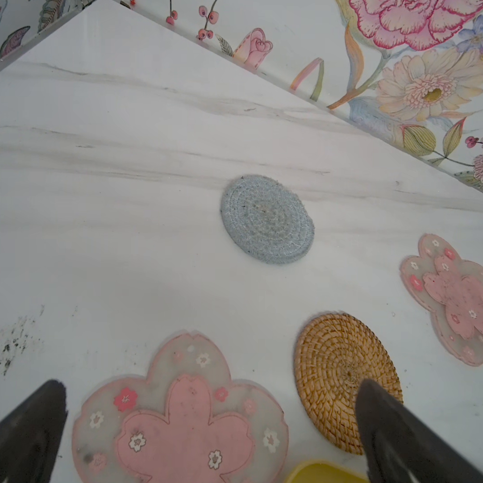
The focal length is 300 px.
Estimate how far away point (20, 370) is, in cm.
20.9
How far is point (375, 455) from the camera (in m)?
0.085
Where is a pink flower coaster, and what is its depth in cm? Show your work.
Position in the image: (181, 435)
Endpoints: (77, 418), (283, 418)
Size in pixels = 283 - 77 = 206 px
Actual size ~ 15.4 cm
Distance = focal length * actual size / size in pixels = 300 * 15.4 / 206 = 22.4 cm
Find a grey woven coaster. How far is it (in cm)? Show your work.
Position in the image: (264, 215)
Endpoints: (225, 191), (307, 250)
Size in pixels = sqrt((307 - 225)**2 + (250 - 191)**2) = 101 px
Actual size ~ 10.9 cm
Distance = focal length * actual size / size in pixels = 300 * 10.9 / 101 = 32.4 cm
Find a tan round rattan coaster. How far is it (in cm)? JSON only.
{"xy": [341, 355], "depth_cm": 27.9}
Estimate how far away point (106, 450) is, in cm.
20.1
